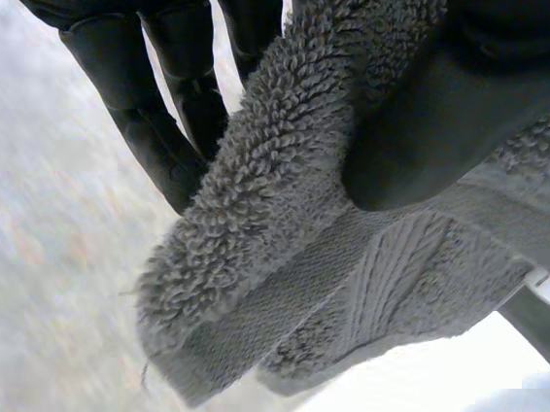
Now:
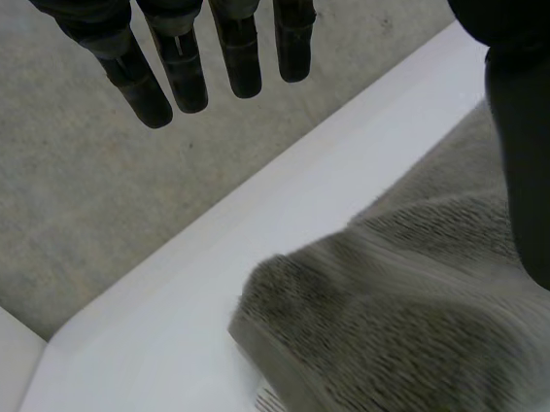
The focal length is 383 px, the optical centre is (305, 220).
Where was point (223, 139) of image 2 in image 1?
[239, 398]
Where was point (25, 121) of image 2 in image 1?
[49, 387]
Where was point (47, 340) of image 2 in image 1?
out of view
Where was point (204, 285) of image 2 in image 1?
out of view
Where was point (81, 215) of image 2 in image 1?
out of view
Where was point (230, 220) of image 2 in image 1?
out of view
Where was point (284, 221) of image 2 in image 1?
out of view
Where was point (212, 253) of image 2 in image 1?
out of view
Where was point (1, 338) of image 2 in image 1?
out of view
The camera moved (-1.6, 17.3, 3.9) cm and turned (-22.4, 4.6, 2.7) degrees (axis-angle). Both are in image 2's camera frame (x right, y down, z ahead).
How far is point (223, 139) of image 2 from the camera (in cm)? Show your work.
Match in image 1: (239, 398)
Lens distortion: small
With the camera's turn undone = (239, 398) rotated by (22.4, -4.6, -2.7) degrees = (219, 242)
Parallax in y = 242 − 139 = 103 px
Pixels from centre = 242 − 220 = 22 px
Depth = (focal length × move down − pixels from centre × move ahead) / parallax = (383 × 17.3 − 22 × 3.9) / 103 = (6625.9 − 85.8) / 103 = 6540.1 / 103 = 63.5 cm
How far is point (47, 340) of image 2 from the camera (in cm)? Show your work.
Match in image 1: out of view, so can't triangulate
Estimated depth ≈ 58.2 cm
